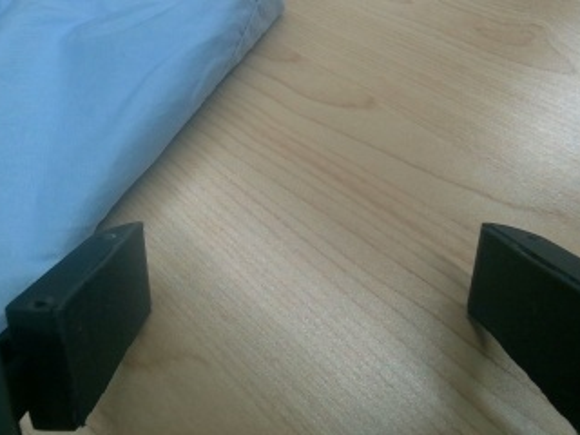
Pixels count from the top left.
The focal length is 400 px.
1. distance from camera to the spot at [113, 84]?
It's 110 mm away.
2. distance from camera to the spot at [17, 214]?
It's 95 mm away.
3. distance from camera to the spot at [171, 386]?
It's 90 mm away.
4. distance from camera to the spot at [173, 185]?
It's 117 mm away.
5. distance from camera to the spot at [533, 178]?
It's 122 mm away.
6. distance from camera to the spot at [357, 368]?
It's 93 mm away.
